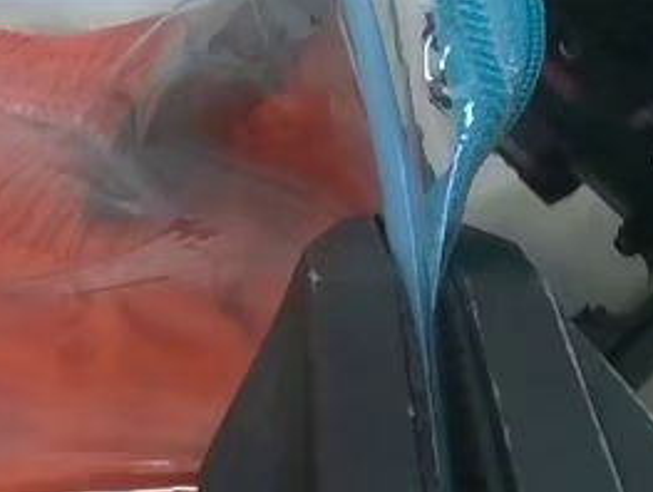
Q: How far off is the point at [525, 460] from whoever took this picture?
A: About 6.4 centimeters.
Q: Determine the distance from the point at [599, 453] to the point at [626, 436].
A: About 0.3 centimeters.
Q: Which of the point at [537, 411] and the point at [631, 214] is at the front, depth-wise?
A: The point at [537, 411].
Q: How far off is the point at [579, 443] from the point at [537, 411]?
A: About 0.3 centimeters.
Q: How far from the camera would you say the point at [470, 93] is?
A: About 8.9 centimeters.
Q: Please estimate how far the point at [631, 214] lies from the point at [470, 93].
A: About 9.5 centimeters.
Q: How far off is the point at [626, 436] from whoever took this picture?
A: About 6.7 centimeters.
